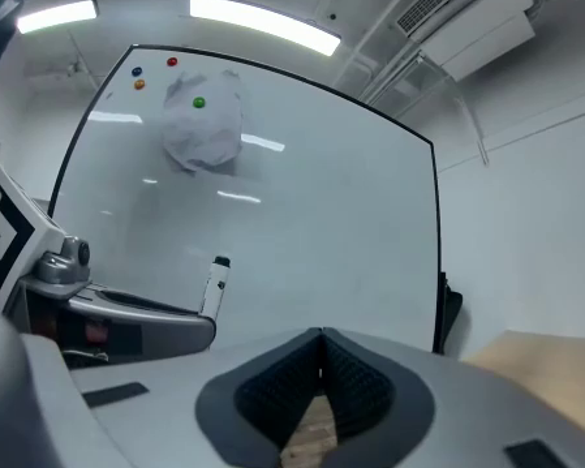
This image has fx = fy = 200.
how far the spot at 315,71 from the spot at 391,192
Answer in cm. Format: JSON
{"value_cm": 205.1}
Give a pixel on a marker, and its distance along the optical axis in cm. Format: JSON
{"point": [215, 286], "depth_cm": 15.9}
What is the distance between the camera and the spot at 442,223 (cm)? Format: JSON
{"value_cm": 147.7}
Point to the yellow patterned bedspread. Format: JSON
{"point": null}
